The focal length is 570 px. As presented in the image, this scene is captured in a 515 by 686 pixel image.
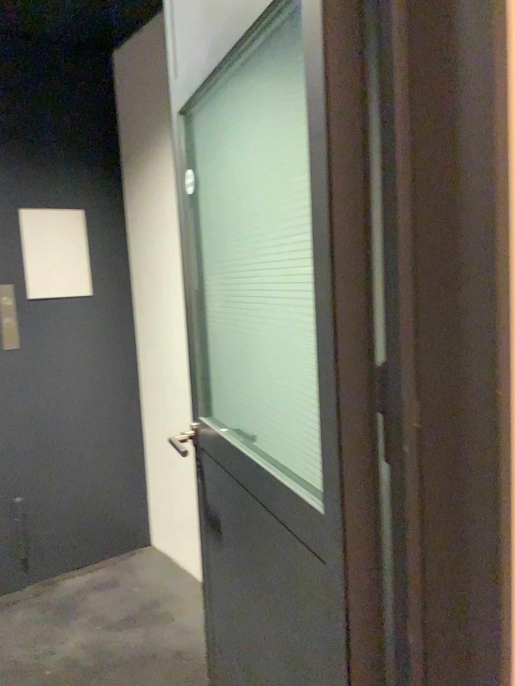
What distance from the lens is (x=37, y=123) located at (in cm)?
270

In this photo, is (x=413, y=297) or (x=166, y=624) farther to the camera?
(x=166, y=624)

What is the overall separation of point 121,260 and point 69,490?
121cm

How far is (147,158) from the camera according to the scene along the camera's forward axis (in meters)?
2.53

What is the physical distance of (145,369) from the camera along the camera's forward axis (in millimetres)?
2947

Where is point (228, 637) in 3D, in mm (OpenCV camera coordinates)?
(-76, 735, 1414)

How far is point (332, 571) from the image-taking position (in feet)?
2.88

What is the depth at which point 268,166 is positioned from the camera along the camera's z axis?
979 millimetres

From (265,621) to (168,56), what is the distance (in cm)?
131

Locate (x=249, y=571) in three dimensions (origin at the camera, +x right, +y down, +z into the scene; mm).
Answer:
(-19, 490, 1218)

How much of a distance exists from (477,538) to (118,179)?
2.69 meters

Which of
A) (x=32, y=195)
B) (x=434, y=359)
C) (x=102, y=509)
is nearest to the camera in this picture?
(x=434, y=359)

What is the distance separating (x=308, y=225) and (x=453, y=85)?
0.28 meters

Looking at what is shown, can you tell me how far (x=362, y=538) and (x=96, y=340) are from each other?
2321 millimetres

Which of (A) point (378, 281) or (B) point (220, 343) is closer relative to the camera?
(A) point (378, 281)

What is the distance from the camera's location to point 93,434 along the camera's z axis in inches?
117

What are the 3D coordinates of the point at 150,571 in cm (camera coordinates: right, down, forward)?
(-54, 114, 284)

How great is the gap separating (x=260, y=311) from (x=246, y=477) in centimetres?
36

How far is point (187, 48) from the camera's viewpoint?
4.26ft

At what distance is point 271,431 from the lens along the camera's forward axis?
1078 millimetres

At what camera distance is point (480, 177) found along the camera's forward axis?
2.11ft

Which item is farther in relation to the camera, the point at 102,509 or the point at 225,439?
the point at 102,509

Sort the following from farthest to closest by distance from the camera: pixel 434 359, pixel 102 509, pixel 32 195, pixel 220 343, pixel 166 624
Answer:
pixel 102 509 > pixel 32 195 > pixel 166 624 > pixel 220 343 > pixel 434 359
